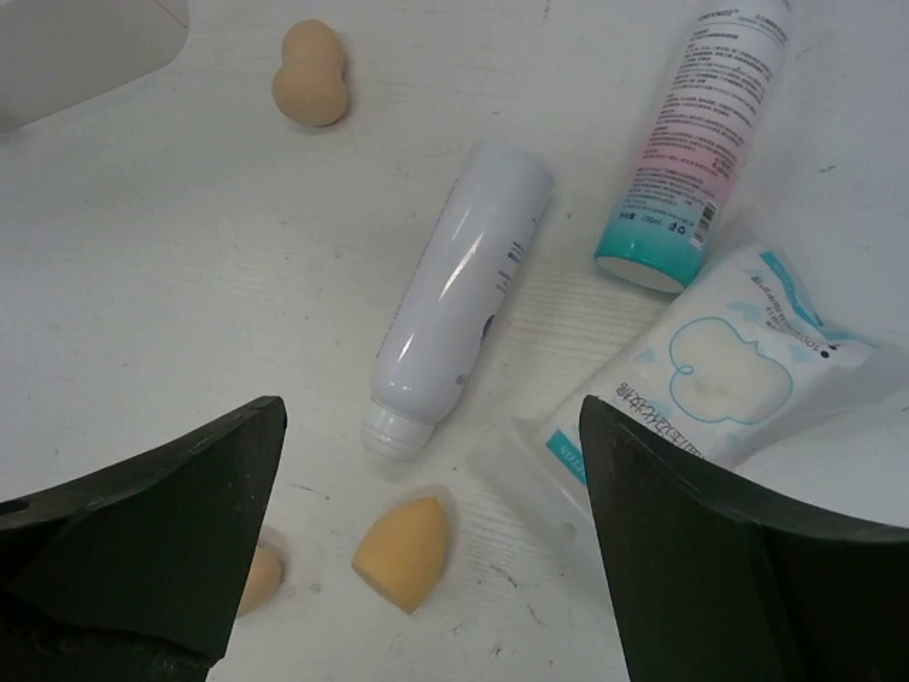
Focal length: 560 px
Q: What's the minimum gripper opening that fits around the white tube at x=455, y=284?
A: 1.6 inches
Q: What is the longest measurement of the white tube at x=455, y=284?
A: 6.0 inches
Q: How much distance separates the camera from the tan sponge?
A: 9.9 inches
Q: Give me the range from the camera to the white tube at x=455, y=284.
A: 9.8 inches
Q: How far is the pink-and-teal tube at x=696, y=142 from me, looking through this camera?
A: 8.9 inches
